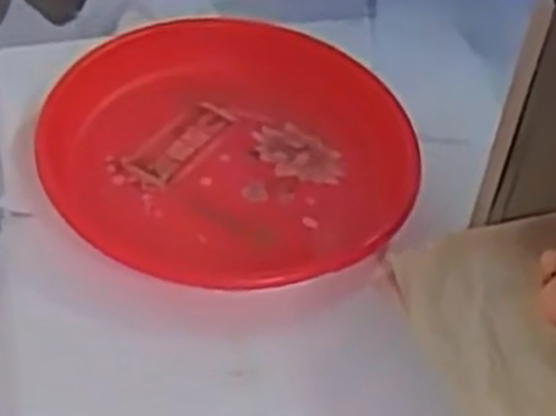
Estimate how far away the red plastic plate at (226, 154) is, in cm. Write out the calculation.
Endpoints: (34, 154), (421, 154)
Real span ≈ 25.2 cm
Span in pixels = 421 - 34 = 387 px
Focal length ≈ 970 px
Distance from the camera = focal length · real span / span in pixels = 970 · 25.2 / 387 = 63.2 cm
